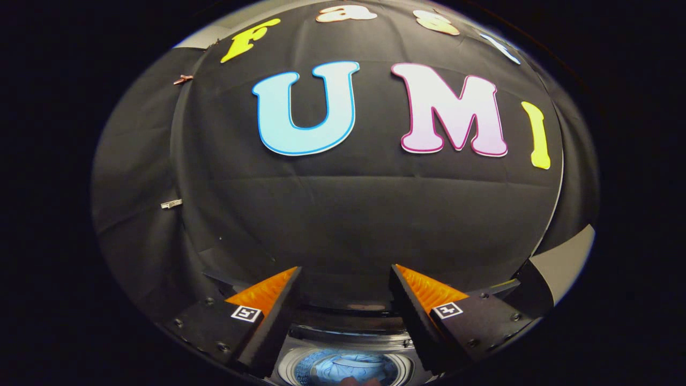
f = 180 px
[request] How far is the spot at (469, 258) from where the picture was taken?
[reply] 0.460m
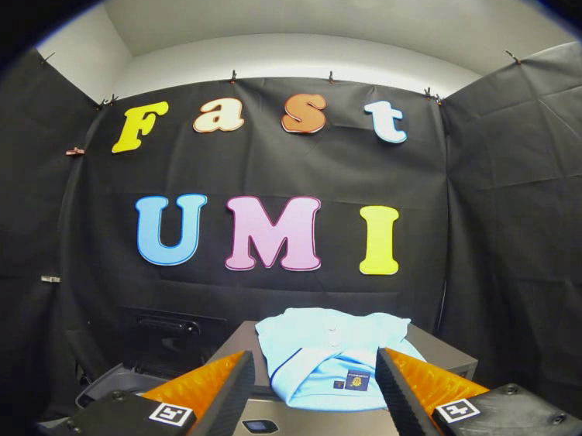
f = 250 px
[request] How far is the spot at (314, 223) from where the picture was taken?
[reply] 0.987m
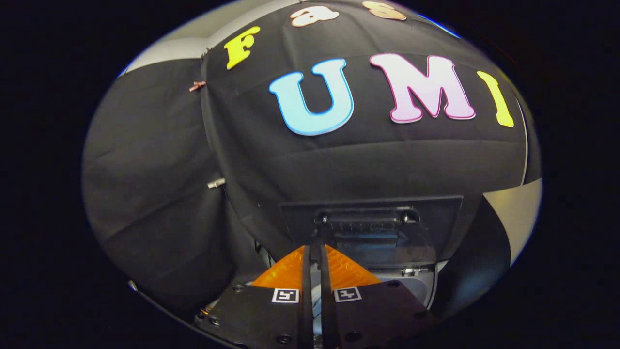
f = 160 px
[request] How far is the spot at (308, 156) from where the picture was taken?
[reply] 0.613m
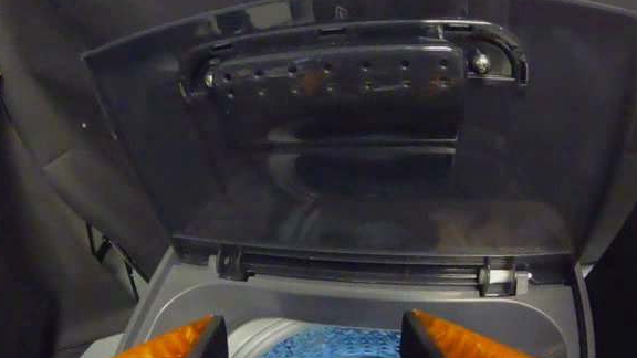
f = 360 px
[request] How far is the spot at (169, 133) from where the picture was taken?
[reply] 0.234m
